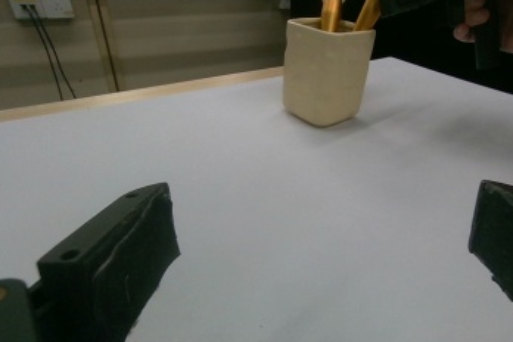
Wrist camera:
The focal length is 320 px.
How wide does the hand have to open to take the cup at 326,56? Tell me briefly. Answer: Probably around 9.7 centimetres.
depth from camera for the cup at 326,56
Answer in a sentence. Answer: That's 33.2 centimetres.
